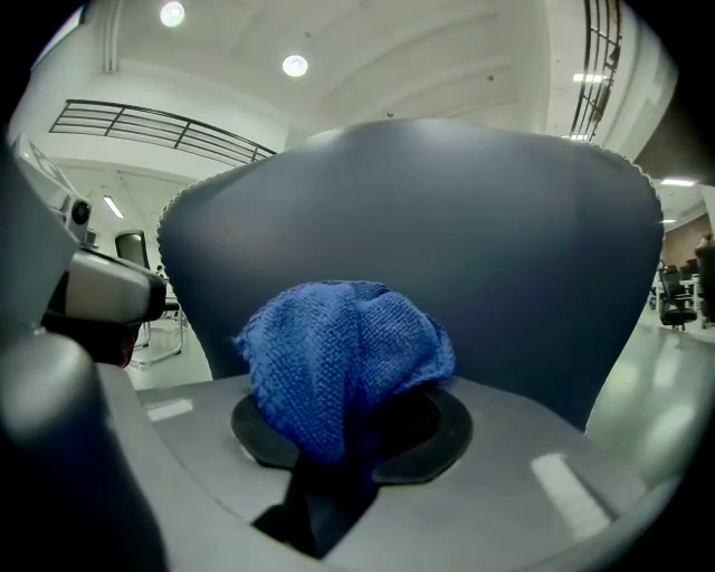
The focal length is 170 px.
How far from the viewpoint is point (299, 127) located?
3.69m

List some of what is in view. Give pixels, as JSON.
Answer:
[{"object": "cloth", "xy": [340, 352]}]

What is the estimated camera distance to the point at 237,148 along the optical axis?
98.40 inches
